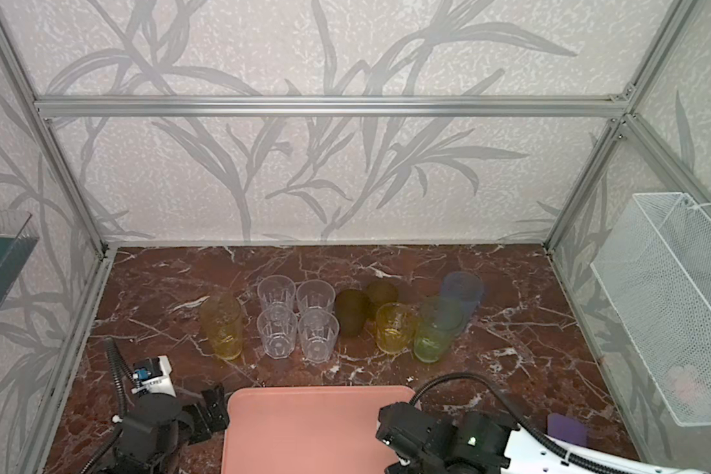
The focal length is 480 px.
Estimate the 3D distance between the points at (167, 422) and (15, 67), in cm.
74.7
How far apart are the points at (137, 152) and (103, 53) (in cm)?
21.8
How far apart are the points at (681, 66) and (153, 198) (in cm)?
111.5
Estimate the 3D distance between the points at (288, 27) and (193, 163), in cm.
37.1
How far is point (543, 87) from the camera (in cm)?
96.9
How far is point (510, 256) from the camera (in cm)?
122.8
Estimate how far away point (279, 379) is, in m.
0.994
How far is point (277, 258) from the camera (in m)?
1.213
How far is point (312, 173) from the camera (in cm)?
112.5
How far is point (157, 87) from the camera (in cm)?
95.5
